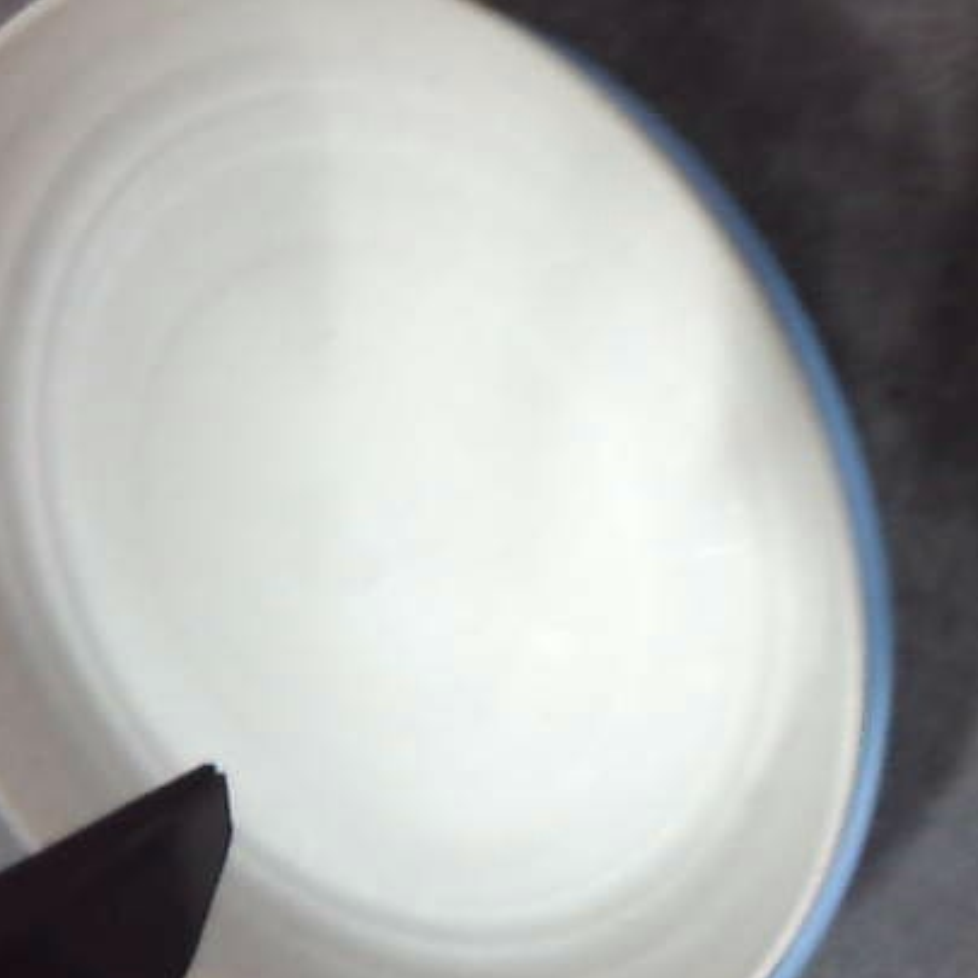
Work out how far left or right the white plate at pixel <370, 515> is from the claw. Report lengths in m.
Answer: 0.051 m to the left
How far ahead of the fingertips, in the direction they point, is the white plate at pixel <370, 515>? Report lengths in m.
Answer: 0.095 m
